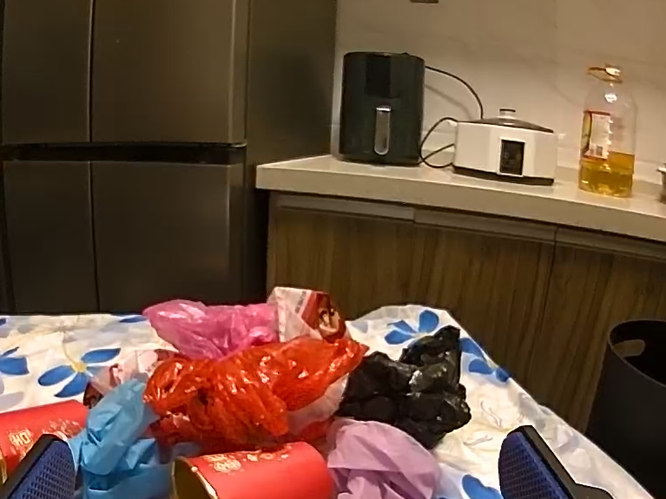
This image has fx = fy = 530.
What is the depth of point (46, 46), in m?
1.08
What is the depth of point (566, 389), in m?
1.02
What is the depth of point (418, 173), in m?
1.18
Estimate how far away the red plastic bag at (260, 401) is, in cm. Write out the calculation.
Physical size ≈ 6.3 cm
Endpoints: (251, 347), (267, 443)
Size in the image = √((267 - 251)² + (443 - 347)²) = 97 px
Distance = focal length · physical size / size in the image = 530 · 6.3 / 97 = 34.4 cm
